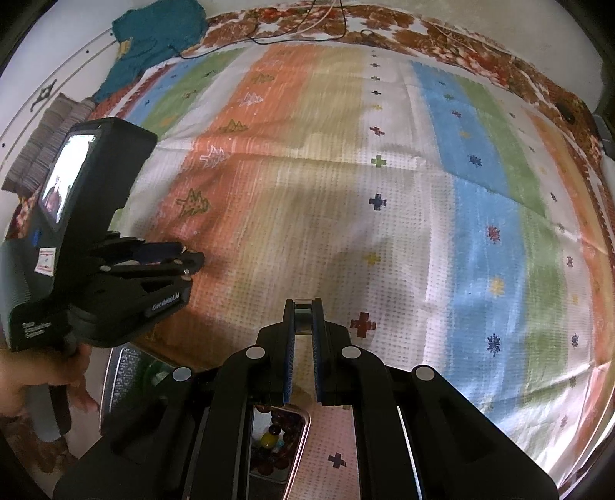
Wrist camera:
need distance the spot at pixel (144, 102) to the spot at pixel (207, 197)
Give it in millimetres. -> 388 mm
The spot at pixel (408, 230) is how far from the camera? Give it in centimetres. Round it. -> 20 cm
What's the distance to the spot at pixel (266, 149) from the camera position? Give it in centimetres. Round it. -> 25 cm
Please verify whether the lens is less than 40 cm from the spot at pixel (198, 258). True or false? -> true
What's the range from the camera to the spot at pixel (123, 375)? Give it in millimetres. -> 116 mm
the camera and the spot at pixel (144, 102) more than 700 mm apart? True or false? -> false
